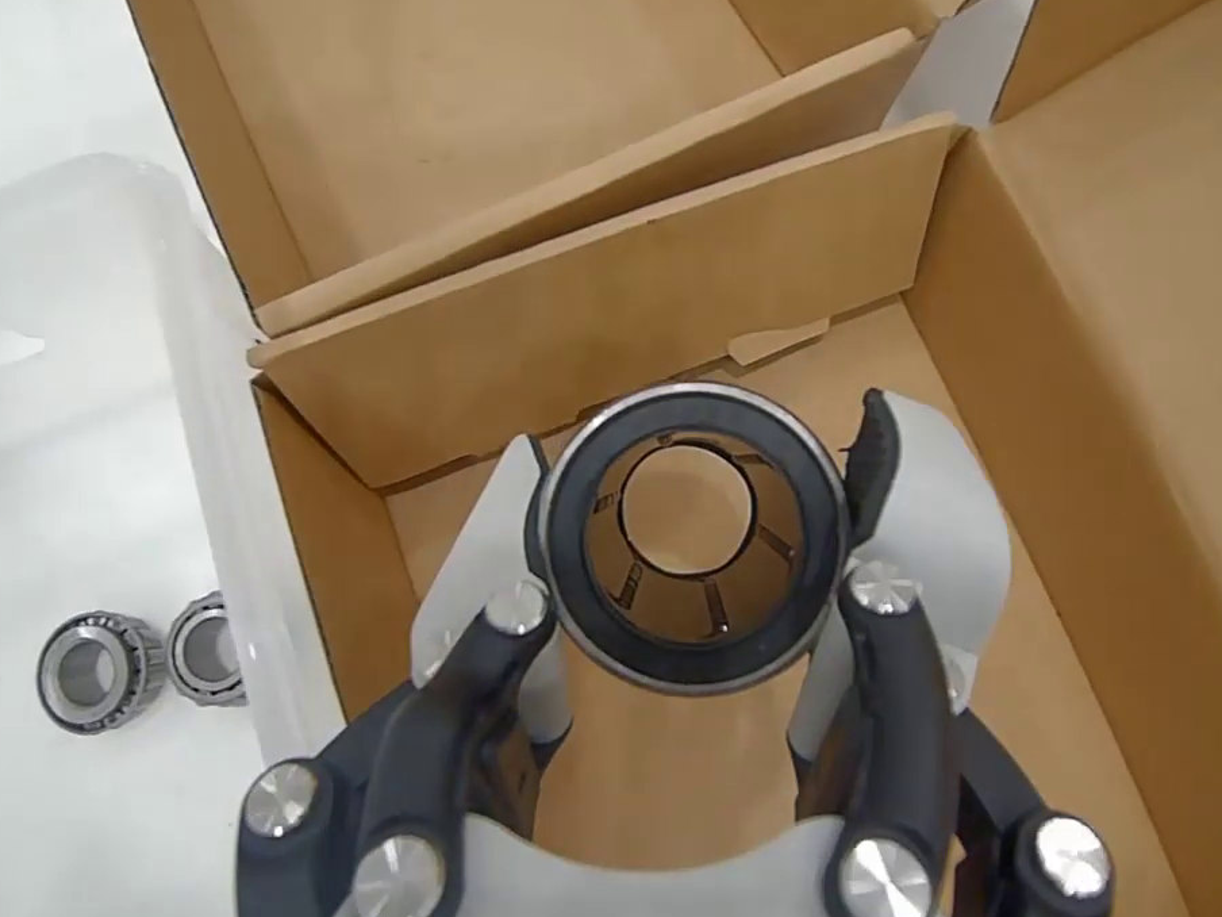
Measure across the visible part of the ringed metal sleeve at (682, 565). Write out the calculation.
True span ~ 5.1 cm
Edge pixels: (648, 688), (734, 387)
Apparent span = sqrt((734 - 648)**2 + (688 - 387)**2) = 313 px
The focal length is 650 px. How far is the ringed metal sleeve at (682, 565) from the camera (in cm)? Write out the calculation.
Distance from the camera = focal length * true span / apparent span = 650 * 5.1 / 313 = 10.6 cm
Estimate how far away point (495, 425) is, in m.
0.207
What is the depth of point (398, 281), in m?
0.166
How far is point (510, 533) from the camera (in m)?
0.103
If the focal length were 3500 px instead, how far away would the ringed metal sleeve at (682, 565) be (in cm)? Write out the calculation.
Distance from the camera = focal length * true span / apparent span = 3500 * 5.1 / 313 = 57.0 cm
